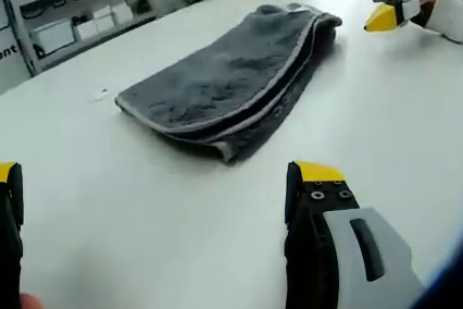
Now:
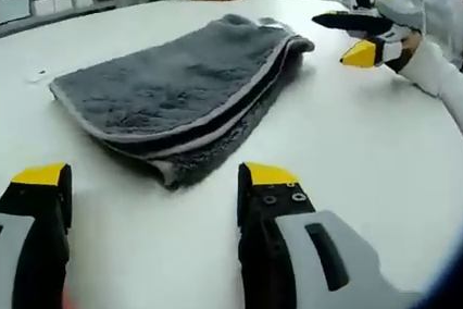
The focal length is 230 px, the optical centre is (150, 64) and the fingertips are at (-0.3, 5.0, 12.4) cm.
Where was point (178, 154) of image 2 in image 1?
[232, 134]
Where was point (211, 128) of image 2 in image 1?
[256, 110]
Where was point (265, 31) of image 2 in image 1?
[293, 15]
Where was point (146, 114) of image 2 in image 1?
[201, 108]
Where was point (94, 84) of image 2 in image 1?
[152, 91]
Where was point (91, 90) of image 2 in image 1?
[152, 97]
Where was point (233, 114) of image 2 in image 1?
[273, 95]
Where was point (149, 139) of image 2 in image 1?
[206, 126]
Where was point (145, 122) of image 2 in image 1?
[201, 113]
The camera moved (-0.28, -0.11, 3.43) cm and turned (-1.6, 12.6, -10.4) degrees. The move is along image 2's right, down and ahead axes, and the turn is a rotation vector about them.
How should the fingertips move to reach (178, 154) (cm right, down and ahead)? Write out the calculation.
Match in image 1: (232, 134)
Lens distortion: too large to triangulate
Depth by eye ≈ 12.9 cm
Right of the camera ≈ 1.7 cm
Down from the camera ≈ 5.4 cm
Offset = (right, down, depth) - fingertips = (1.7, 5.4, 12.9) - (-0.3, 5.0, 12.4) = (2.0, 0.4, 0.5) cm
Between the fingers? yes
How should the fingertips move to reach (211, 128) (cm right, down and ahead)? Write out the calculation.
Match in image 1: (256, 110)
Lens distortion: too large to triangulate
Depth by eye ≈ 14.6 cm
Right of the camera ≈ 4.1 cm
Down from the camera ≈ 4.3 cm
Offset = (right, down, depth) - fingertips = (4.1, 4.3, 14.6) - (-0.3, 5.0, 12.4) = (4.4, -0.7, 2.2) cm
Between the fingers? no
